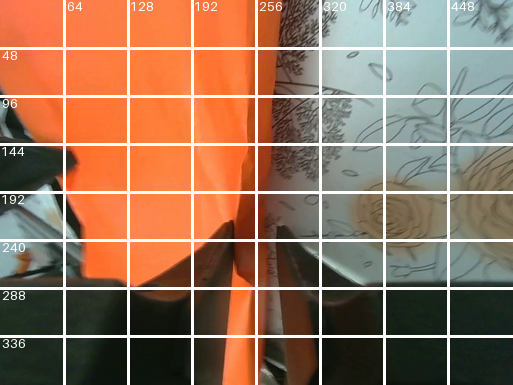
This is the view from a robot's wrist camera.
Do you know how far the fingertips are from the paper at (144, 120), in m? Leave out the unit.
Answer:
0.090
